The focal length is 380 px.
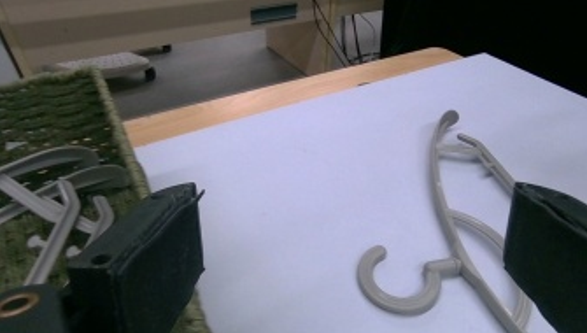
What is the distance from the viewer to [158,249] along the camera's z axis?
3.03 inches

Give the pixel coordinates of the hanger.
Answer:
(445, 216)

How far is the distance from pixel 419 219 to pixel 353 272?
9.1cm

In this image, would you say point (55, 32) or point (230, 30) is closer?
point (55, 32)

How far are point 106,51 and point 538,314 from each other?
143.2 centimetres

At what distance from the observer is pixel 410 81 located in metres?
0.58

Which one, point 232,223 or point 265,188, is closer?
point 232,223

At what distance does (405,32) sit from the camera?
4.328ft

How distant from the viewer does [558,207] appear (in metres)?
0.08

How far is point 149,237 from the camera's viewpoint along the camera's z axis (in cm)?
7.5

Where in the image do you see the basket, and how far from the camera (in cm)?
[28, 109], 30.2 cm

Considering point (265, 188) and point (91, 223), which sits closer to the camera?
point (91, 223)

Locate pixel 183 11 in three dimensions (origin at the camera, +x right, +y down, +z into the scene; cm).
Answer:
(-39.5, -55.8, 141.0)

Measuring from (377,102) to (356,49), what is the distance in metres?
1.62

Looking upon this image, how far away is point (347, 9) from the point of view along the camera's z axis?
5.745ft

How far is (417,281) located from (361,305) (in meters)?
0.05

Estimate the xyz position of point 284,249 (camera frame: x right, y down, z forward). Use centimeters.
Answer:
(-0.7, 7.0, 31.6)

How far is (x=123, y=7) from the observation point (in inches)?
51.01

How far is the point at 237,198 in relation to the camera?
0.37 meters
